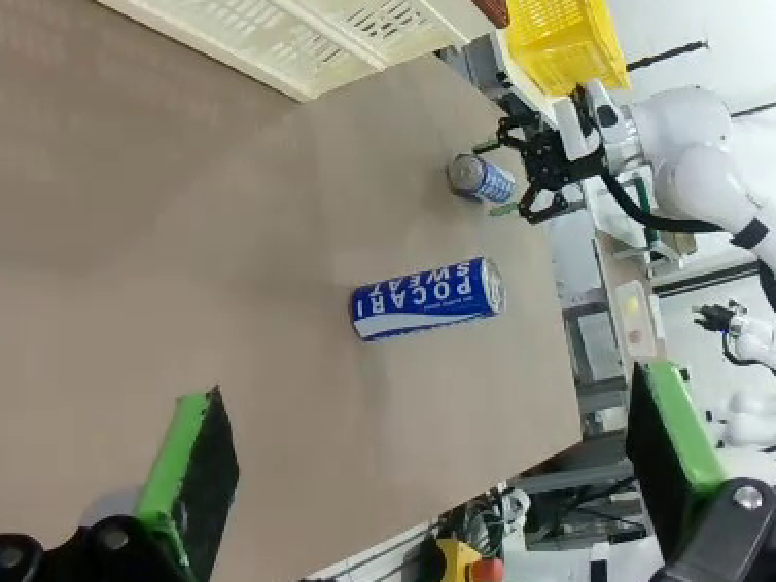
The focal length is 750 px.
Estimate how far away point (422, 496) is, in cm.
68.7
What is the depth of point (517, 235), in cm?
117.3
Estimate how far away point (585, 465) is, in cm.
273.8
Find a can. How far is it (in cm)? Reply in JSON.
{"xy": [462, 293], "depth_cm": 61.4}
